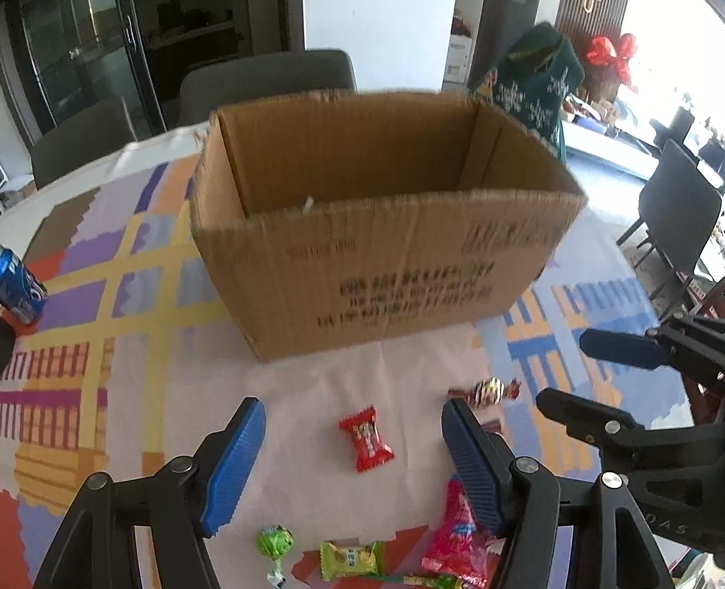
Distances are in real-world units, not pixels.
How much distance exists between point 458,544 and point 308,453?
0.124 meters

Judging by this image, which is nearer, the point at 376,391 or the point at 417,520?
the point at 417,520

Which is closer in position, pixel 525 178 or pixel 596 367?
pixel 525 178

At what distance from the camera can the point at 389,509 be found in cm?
18.3

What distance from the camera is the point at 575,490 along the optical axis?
0.191 ft

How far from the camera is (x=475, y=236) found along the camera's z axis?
163 millimetres

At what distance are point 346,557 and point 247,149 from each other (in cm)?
31.0

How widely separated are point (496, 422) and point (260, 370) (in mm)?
193

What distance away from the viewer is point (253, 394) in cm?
22.6

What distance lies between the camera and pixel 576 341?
0.875ft

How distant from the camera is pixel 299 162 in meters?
0.251

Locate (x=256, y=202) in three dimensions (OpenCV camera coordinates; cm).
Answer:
(-9.7, -8.7, 27.4)

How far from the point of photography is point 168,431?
20.1 centimetres

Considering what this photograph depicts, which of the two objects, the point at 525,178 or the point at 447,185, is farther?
the point at 447,185

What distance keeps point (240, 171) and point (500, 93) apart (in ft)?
0.986

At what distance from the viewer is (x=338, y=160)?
26.1cm

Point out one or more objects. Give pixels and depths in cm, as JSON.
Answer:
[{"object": "red candy packet", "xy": [366, 438], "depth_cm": 20.0}, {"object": "cardboard box", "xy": [383, 260], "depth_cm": 16.5}]

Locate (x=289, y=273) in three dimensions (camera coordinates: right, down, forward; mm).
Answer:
(-36, -11, 154)
